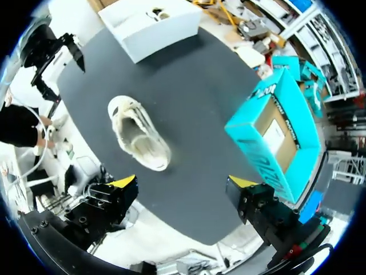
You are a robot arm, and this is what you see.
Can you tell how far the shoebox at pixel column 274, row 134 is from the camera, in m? Approx. 0.401 meters.
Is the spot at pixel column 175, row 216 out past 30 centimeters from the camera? Yes.
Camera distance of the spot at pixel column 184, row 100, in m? Approx. 0.375 meters.
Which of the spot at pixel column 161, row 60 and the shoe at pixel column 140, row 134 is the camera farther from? The spot at pixel column 161, row 60.
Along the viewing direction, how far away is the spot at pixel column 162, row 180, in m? Approx. 0.367 meters.
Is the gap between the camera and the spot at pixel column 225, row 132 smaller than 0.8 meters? Yes.
